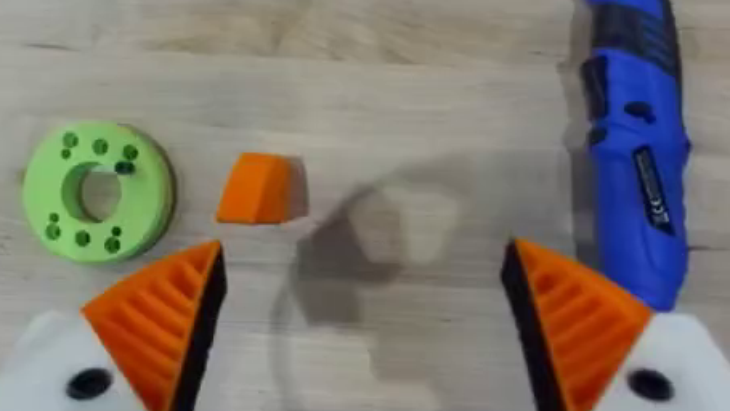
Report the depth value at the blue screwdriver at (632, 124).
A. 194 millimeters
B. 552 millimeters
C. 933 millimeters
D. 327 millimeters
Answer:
D. 327 millimeters
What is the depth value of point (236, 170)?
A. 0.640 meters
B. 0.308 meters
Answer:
B. 0.308 meters
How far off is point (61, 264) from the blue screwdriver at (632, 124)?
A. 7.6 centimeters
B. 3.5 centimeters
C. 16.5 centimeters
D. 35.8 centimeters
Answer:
D. 35.8 centimeters
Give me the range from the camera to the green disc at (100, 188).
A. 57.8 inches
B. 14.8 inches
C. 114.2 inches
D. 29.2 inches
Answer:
B. 14.8 inches
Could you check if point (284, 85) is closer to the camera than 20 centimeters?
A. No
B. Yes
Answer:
A. No
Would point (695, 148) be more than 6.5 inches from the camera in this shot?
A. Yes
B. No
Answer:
A. Yes
